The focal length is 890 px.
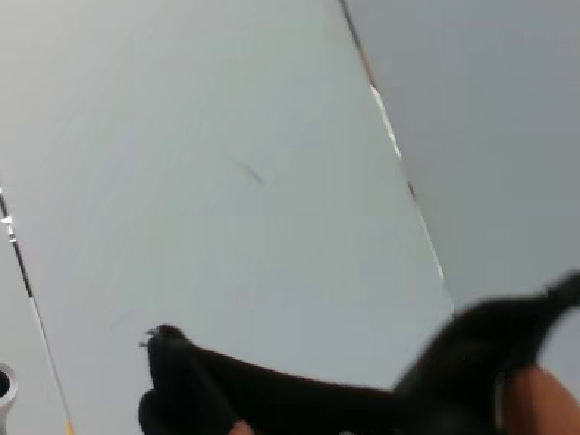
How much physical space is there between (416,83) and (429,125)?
4.7 cm

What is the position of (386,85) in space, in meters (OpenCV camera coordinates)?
(0.109, -0.148, 0.989)

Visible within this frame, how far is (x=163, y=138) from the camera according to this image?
926mm

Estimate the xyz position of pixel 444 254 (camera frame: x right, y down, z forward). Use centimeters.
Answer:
(17.1, 4.2, 97.7)

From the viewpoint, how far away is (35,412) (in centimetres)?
83.6

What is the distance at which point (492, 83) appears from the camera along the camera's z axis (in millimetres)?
825

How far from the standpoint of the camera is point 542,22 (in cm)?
74.5

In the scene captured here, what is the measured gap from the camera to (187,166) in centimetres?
92.7

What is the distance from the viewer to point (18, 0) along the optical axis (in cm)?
90.9

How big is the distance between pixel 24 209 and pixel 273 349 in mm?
282

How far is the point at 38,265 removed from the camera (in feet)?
2.83

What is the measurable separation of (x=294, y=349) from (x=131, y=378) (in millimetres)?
167

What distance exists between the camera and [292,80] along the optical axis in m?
0.98

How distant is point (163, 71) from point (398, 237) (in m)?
0.31

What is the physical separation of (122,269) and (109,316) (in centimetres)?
4.7

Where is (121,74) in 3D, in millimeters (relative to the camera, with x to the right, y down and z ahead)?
(-174, -148, 926)

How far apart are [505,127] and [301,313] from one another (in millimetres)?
287

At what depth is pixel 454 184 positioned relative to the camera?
925mm
